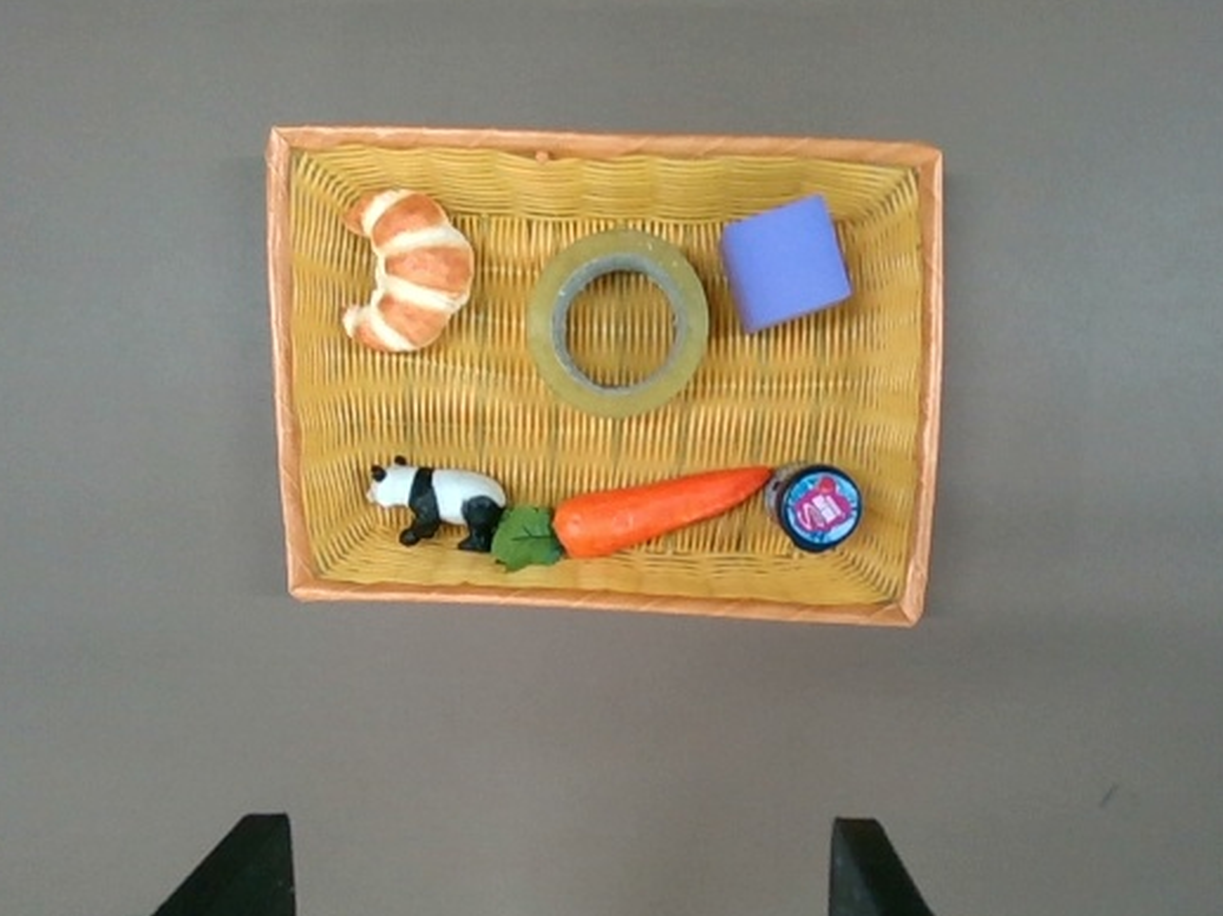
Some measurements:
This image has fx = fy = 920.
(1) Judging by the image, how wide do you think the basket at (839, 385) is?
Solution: My estimate is 0.281 metres.
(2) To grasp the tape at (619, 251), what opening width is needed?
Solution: Roughly 0.112 metres.
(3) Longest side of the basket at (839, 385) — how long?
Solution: Estimated 0.397 metres.
